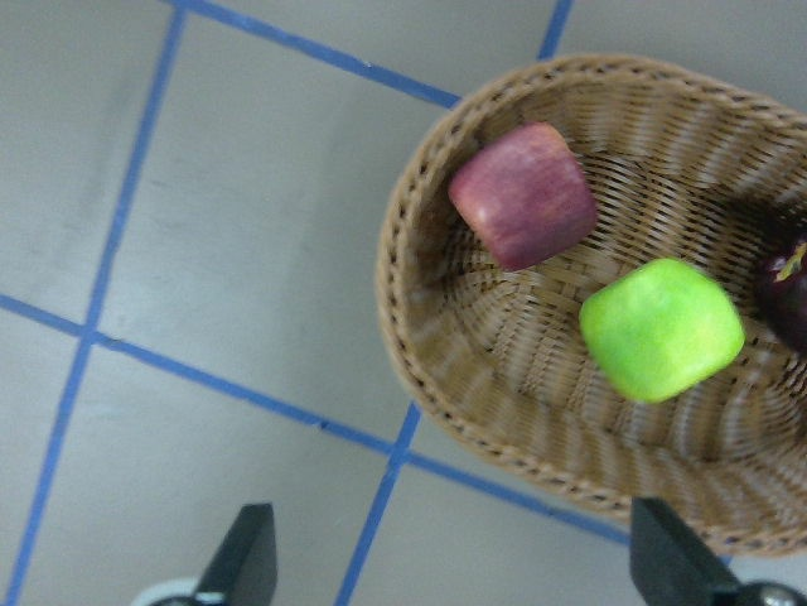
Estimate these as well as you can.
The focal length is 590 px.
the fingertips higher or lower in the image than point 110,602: Higher.
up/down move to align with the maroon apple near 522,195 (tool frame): Up: 9.7 cm.
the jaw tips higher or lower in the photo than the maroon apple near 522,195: Lower.
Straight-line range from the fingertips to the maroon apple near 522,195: 18.9 cm.
